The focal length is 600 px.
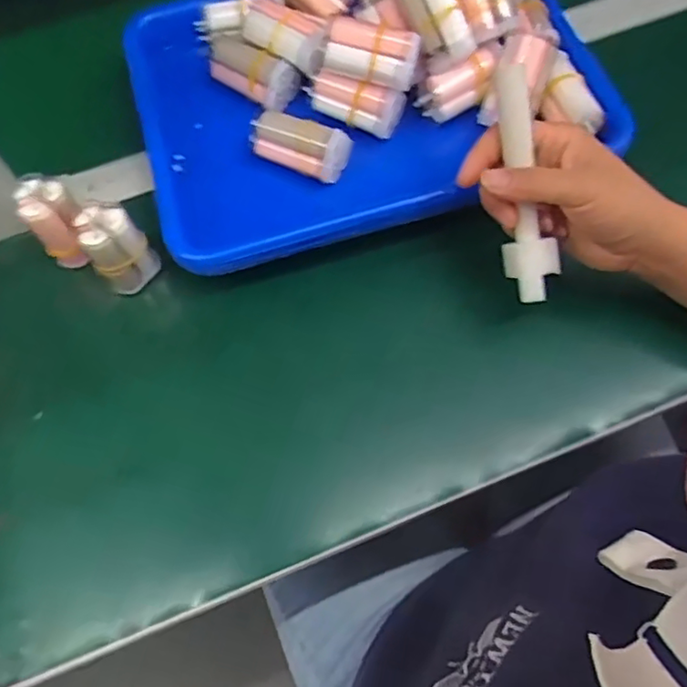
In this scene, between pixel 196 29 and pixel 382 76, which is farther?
pixel 196 29

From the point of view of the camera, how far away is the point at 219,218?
0.42 meters

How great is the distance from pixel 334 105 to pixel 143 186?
0.512ft

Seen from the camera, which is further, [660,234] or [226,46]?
[226,46]

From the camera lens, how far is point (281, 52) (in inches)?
17.34

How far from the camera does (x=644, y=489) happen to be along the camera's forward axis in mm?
300

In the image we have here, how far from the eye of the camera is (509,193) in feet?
1.11

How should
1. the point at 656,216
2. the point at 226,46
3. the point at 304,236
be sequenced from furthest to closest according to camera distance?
the point at 226,46 > the point at 304,236 > the point at 656,216

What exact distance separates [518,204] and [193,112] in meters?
0.27

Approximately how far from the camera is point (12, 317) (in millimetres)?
447

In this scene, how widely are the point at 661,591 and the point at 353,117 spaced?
0.36m

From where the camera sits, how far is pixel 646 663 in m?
0.18

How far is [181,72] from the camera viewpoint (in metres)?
0.47

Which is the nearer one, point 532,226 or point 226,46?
point 532,226

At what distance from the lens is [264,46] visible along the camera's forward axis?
446 mm

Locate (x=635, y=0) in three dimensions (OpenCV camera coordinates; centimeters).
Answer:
(24.8, -29.1, 51.3)

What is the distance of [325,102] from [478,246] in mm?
155

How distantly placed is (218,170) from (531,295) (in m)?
0.25

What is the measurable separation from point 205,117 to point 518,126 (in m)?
0.24

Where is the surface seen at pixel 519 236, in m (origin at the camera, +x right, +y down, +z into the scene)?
(0.104, -0.063, 0.358)

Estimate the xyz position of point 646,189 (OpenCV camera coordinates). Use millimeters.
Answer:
(171, -87, 341)

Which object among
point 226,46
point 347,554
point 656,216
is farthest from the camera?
point 347,554

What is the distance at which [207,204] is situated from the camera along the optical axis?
1.416 feet
